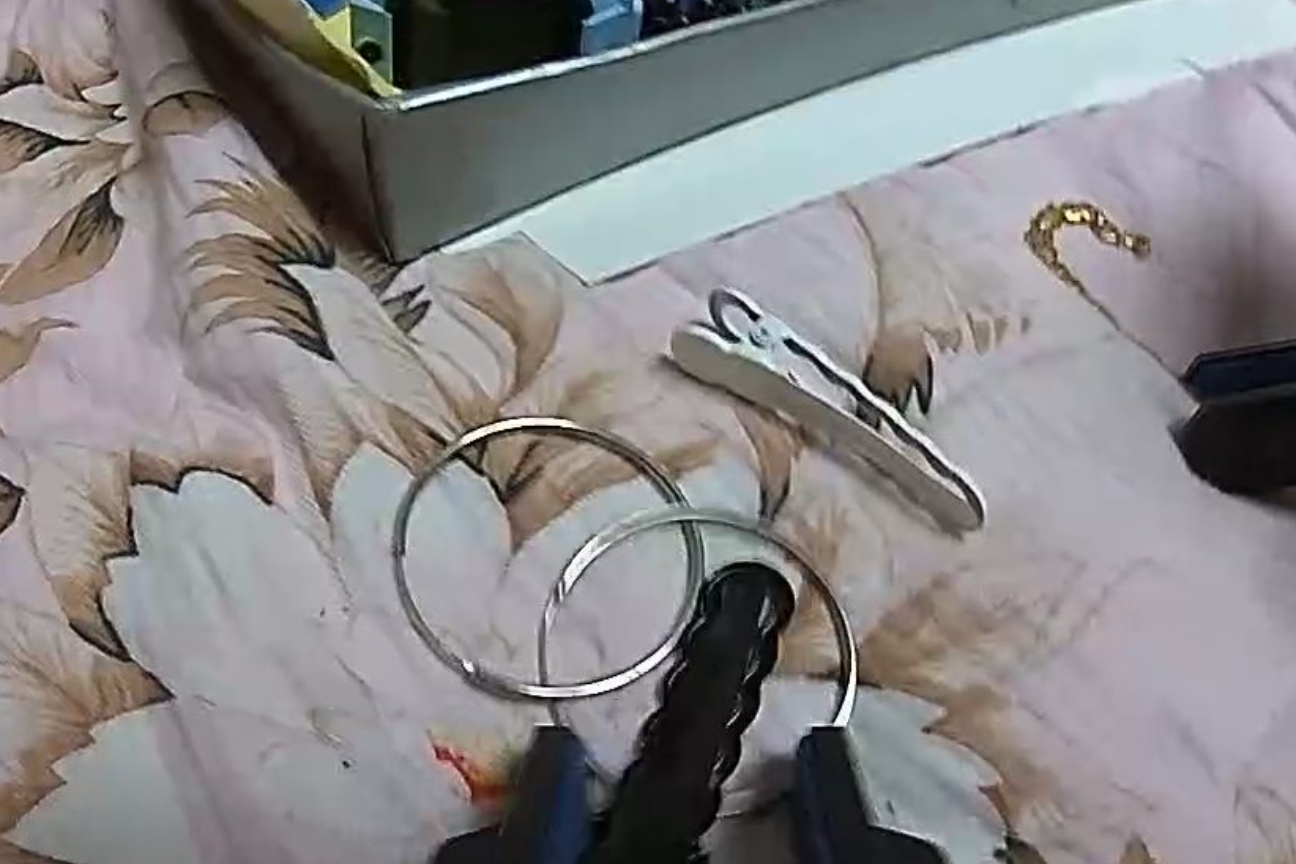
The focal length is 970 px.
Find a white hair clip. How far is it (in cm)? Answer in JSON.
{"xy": [831, 410], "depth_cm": 15.3}
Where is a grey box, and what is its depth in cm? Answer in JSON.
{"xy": [754, 95], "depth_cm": 19.3}
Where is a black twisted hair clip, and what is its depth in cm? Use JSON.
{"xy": [694, 740], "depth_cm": 11.9}
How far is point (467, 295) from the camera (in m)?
0.163
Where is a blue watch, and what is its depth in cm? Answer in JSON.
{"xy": [502, 0], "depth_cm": 15.8}
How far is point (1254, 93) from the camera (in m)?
0.251
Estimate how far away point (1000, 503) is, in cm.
14.8
